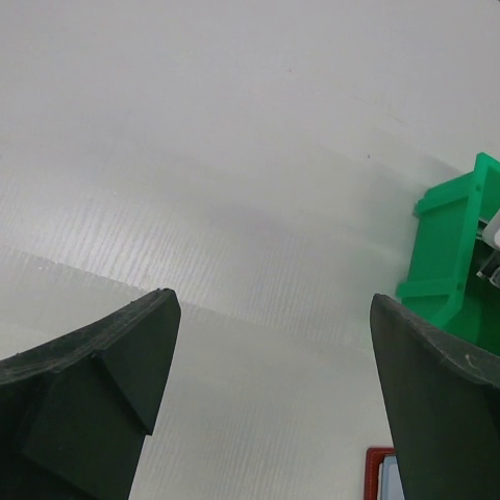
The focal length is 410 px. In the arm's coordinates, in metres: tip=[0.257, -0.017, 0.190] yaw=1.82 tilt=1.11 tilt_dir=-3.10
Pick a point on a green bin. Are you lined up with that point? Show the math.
Green bin: at (442, 289)
Spot straight below the gripper: (192, 313)
Offset right in the picture ≈ 0.188 m
Offset up in the picture ≈ 0.020 m
Picture right, in the arm's axes = (cos(yaw), sin(yaw)) = (cos(1.82), sin(1.82)) = (-0.247, 0.969)
Picture up, in the arm's axes = (-sin(yaw), cos(yaw)) = (-0.969, -0.247)
Move = offset right · picture right + offset up · picture up = 0.188 · (-0.247, 0.969) + 0.020 · (-0.969, -0.247) = (-0.066, 0.177) m
New position = tip + move = (0.257, -0.017) + (-0.066, 0.177) = (0.191, 0.160) m
Distance to move = √((-0.066)² + 0.177²) = 0.189 m
Lined up (within 0.02 m)? 0.189 ≥ 0.02, so no
